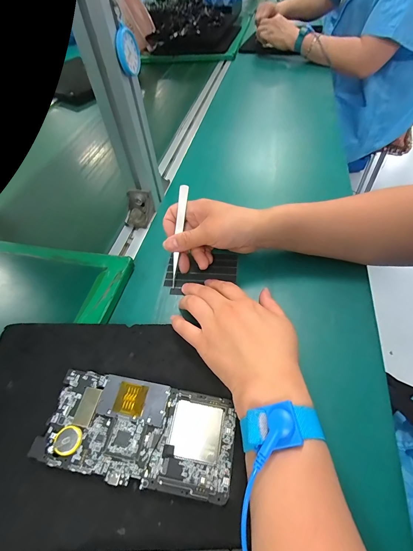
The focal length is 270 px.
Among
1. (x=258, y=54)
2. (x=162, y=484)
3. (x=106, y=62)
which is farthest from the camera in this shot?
(x=258, y=54)

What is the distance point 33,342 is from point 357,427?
0.311m

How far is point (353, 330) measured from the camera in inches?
11.72

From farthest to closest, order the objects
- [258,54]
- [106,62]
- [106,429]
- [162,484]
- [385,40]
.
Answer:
[258,54] → [385,40] → [106,62] → [106,429] → [162,484]

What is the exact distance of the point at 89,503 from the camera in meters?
0.204

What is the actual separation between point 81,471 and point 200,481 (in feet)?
0.296

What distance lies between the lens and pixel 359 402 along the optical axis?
0.836ft

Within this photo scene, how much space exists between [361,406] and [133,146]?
38.9cm

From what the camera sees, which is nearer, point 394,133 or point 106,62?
point 106,62

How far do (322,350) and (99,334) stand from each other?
0.236 metres

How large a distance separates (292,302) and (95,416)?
239 mm

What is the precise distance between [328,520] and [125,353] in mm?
201

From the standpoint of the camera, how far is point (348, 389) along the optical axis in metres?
0.264

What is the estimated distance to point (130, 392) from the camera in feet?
0.792

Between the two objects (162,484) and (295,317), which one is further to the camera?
(295,317)

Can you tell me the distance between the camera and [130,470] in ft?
0.692

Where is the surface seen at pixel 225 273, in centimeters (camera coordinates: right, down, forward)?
(2.4, -0.3, 35.2)

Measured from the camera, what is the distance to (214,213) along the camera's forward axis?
1.023 ft

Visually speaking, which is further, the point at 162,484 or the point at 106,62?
the point at 106,62

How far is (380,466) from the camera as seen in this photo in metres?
0.224

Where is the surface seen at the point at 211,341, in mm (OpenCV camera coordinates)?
(5, 61, 252)

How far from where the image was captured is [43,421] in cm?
22.8

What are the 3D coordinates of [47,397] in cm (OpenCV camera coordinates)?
(-13.9, 10.7, 24.1)
